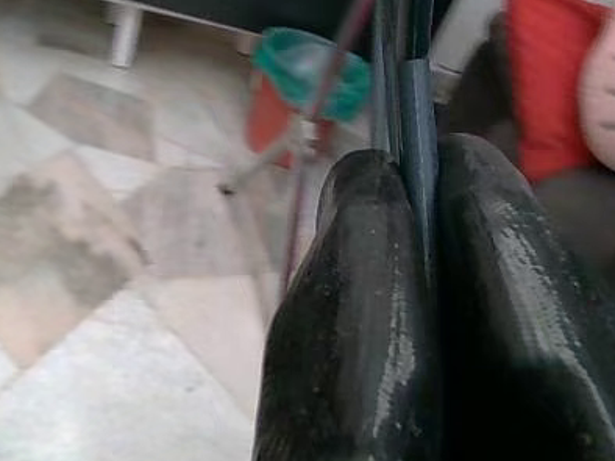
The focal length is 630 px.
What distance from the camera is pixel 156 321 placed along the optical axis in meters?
1.049

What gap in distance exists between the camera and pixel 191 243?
1.212 metres

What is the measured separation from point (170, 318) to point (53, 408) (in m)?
0.237

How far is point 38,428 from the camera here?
0.857 metres

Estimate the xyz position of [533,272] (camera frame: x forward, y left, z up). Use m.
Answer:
(0.061, -0.022, -0.004)

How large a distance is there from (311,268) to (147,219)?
1186 millimetres

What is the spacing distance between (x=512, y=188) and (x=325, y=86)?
937 millimetres

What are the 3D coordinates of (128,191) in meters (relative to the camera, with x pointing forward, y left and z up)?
(1.253, 0.355, 0.078)

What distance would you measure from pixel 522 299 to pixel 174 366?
0.990m

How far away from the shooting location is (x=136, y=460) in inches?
34.59

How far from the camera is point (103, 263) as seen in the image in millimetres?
1093

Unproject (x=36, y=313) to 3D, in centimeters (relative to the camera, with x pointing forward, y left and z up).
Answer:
(97.5, 41.1, -12.4)

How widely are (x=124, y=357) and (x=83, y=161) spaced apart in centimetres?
47.2

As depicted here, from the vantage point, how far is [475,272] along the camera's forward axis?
65mm

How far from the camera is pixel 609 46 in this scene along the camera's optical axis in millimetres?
997

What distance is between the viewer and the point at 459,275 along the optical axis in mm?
66

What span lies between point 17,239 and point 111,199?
20.1 cm

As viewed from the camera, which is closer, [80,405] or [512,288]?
[512,288]

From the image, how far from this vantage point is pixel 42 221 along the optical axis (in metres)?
1.113
